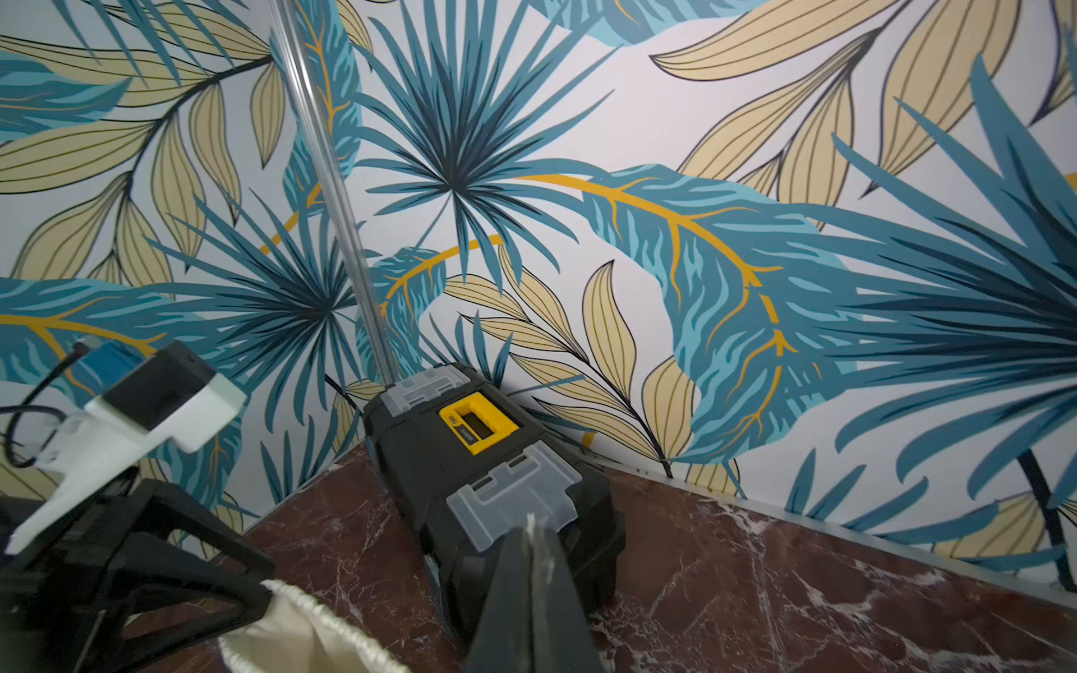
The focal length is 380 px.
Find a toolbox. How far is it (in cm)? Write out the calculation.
Location: (473, 466)
Edges: (414, 532), (582, 458)
Span in the image = √((582 - 414)² + (532 - 458)²) = 184 px
True span ≈ 19.7 cm
Depth = focal length × true span / span in the image = 380 × 19.7 / 184 = 40.7 cm
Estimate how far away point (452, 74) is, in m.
0.583
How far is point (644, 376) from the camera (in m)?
0.611
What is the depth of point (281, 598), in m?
0.228
